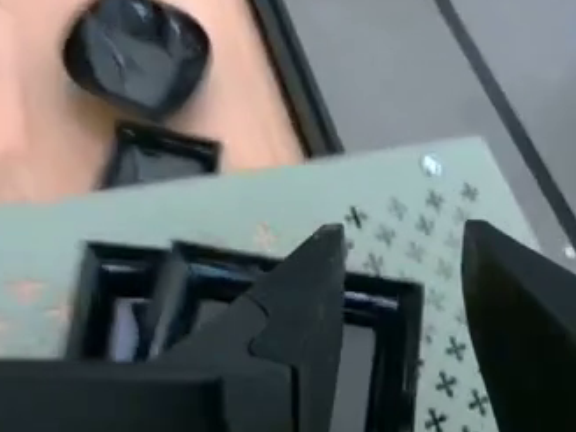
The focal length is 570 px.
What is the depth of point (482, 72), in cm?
187.7
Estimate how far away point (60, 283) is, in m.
0.145
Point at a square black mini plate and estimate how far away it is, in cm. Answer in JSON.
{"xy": [378, 373], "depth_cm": 13.4}
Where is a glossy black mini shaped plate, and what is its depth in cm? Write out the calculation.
Pixel: (136, 46)
Endpoints: (74, 21), (198, 83)
Span in the image = sqrt((198 - 74)^2 + (83 - 21)^2) = 139 px
Actual span: about 8.1 cm
Depth = focal length * actual span / span in the image = 570 * 8.1 / 139 = 33.2 cm
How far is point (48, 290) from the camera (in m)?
0.143
